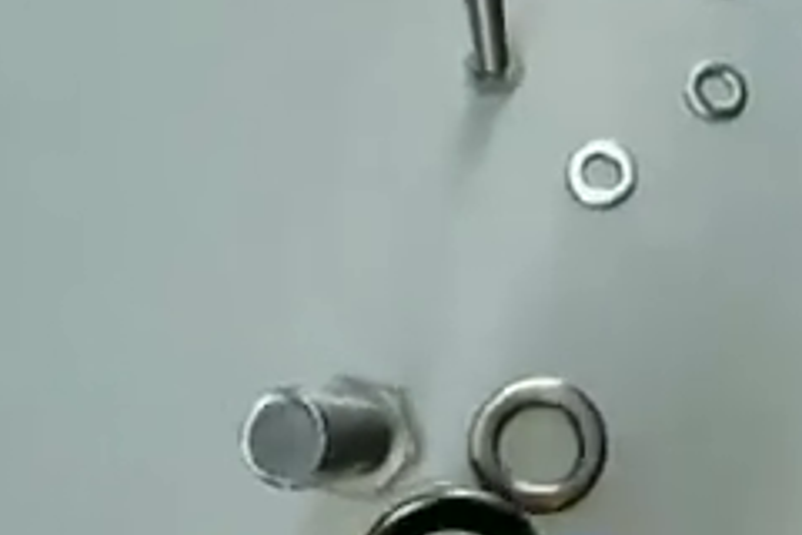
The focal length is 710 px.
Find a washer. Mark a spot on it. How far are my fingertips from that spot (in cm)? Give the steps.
Where the fingertips would meet: at (430, 531), depth ≈ 12.4 cm
Washer: at (519, 396), depth ≈ 18.6 cm
Ahead = object depth - fingertip depth = 18.6 - 12.4 = 6.2 cm
Right of the fingertips ≈ 2.3 cm
Down from the fingertips ≈ -1.4 cm
Total distance = sqrt(ahead^2 + right^2 + down^2) = sqrt(6.2^2 + 2.3^2 + (-1.4)^2) = 6.8 cm
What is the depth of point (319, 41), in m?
0.220
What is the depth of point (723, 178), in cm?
19.4
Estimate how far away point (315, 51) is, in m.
0.219
